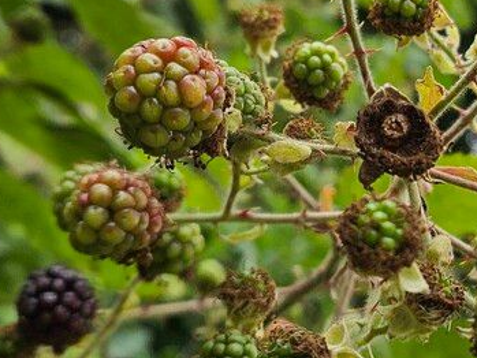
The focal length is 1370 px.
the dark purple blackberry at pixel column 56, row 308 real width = 1.5cm
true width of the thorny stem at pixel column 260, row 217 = 0.2cm
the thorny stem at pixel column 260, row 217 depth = 24.6cm
